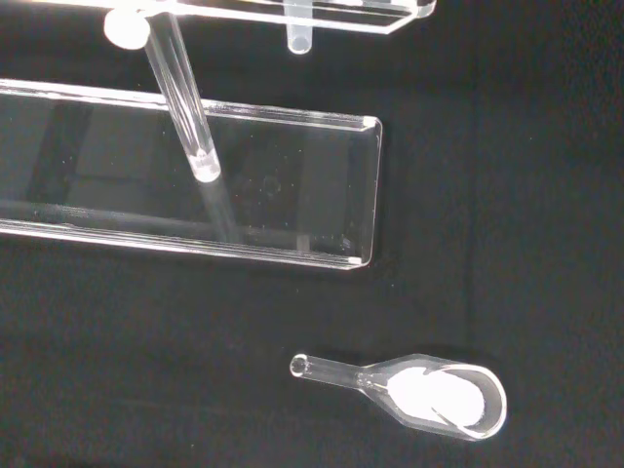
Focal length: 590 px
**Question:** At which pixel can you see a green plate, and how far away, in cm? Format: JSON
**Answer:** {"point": null, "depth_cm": null}

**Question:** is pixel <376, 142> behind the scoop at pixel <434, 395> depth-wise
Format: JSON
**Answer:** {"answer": true}

